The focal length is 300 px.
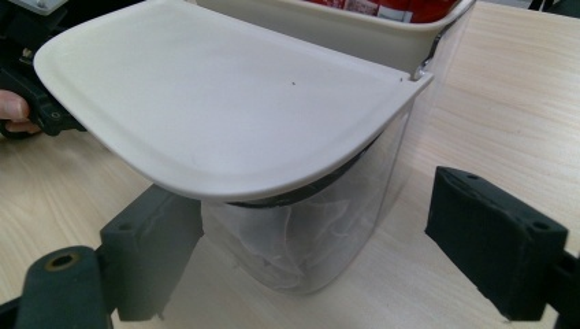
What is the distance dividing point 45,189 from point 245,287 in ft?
0.673

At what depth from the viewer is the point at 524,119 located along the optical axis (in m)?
0.249

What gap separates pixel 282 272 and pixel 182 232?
0.264ft

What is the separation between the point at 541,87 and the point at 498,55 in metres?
0.059

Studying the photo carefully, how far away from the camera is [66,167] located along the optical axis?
271mm

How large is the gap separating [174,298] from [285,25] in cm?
17.0

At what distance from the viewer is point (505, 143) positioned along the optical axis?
0.774ft

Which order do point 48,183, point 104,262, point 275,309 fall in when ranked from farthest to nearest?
point 48,183
point 275,309
point 104,262

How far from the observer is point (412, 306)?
16.8cm

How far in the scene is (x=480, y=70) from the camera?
0.297 m

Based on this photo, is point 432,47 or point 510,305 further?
point 432,47

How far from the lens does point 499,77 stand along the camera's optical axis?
28.7cm

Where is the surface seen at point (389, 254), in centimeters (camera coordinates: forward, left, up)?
(18.9, -6.3, -5.7)

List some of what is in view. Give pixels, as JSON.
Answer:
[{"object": "clear container", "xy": [308, 232]}]

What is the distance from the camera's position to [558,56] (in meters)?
0.298

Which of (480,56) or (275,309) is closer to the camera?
(275,309)

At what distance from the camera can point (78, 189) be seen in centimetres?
25.2

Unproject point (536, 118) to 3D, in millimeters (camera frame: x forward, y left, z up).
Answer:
(249, -209, 38)
